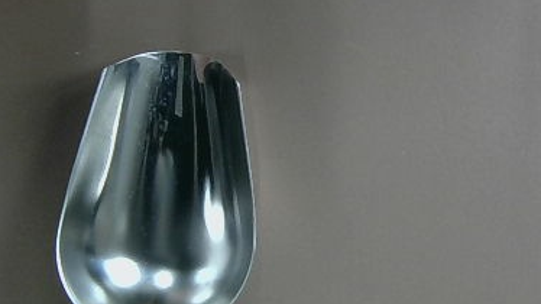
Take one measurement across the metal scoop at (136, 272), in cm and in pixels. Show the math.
Actual span ≈ 9.0 cm
Edges: (56, 252), (234, 297)
Apparent span = sqrt((234 - 56)^2 + (297 - 252)^2) = 184 px
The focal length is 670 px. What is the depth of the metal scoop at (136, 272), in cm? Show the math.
Depth = focal length * actual span / apparent span = 670 * 9.0 / 184 = 32.8 cm
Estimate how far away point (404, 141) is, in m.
0.380
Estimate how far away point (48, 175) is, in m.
0.364
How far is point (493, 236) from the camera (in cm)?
39.2
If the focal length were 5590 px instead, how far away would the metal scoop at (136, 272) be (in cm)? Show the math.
Depth = focal length * actual span / apparent span = 5590 * 9.0 / 184 = 273.4 cm
